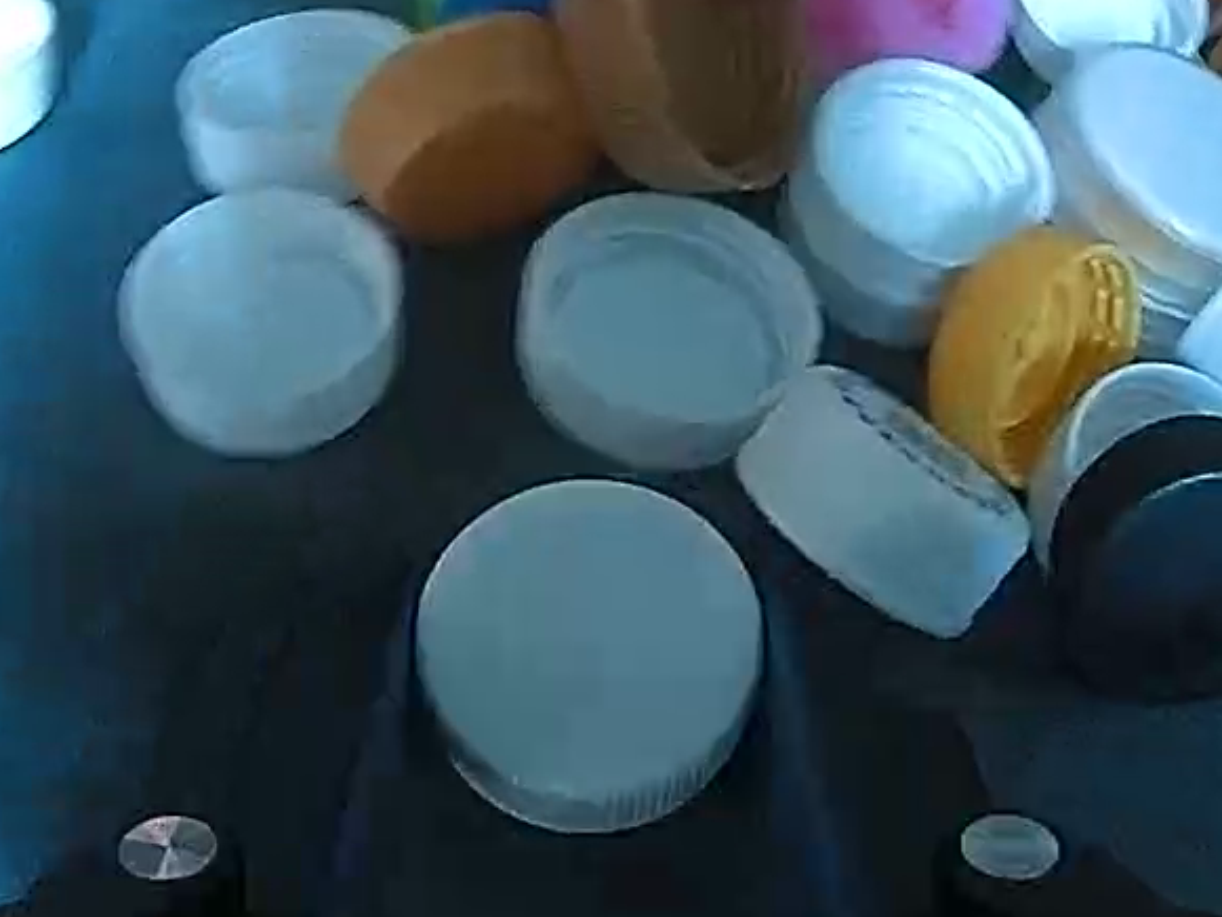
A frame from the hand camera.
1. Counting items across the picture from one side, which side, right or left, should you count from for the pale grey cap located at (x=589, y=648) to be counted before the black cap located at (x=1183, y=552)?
left
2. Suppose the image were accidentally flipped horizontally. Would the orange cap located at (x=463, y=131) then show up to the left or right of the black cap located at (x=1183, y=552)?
right
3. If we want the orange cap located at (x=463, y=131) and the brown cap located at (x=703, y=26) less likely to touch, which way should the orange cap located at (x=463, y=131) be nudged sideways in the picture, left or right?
left
